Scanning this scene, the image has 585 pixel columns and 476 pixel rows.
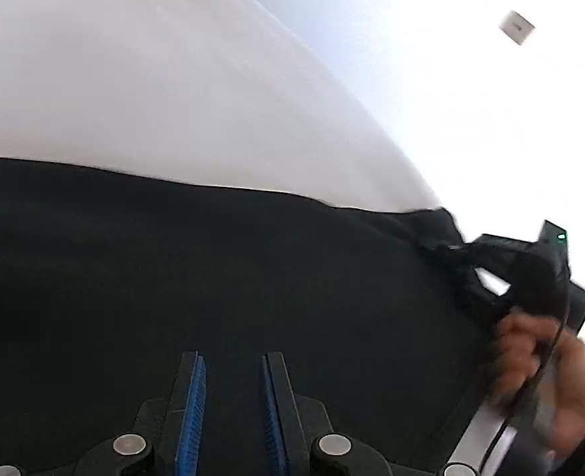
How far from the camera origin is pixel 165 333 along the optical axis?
0.182m

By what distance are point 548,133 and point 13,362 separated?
1.528 metres

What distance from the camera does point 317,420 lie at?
3.54 inches

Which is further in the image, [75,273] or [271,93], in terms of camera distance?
[271,93]

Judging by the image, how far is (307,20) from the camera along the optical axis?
67.49 inches

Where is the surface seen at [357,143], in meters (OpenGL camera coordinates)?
(0.082, 0.117, -0.500)

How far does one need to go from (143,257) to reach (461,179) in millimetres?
1411

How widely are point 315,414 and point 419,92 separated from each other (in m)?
1.571

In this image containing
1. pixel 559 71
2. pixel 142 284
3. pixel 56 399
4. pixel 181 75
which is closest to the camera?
pixel 56 399

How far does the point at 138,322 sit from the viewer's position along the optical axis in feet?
0.578

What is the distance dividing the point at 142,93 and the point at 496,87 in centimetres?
137.4

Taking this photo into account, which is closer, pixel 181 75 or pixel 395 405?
pixel 395 405

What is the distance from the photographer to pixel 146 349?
0.171 m

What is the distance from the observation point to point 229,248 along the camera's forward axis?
241 millimetres

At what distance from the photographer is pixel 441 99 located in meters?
1.410

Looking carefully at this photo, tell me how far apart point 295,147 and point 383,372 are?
0.229 m

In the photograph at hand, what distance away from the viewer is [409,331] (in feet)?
1.008

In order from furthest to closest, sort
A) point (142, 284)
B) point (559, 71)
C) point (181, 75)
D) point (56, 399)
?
point (559, 71), point (181, 75), point (142, 284), point (56, 399)

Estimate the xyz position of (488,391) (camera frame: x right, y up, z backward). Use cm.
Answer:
(17.8, -13.0, -31.7)

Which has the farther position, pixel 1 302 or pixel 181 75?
pixel 181 75

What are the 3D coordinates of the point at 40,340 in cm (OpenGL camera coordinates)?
(-10.0, -4.1, -13.9)

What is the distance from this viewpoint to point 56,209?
0.177 m

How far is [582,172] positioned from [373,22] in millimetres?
996
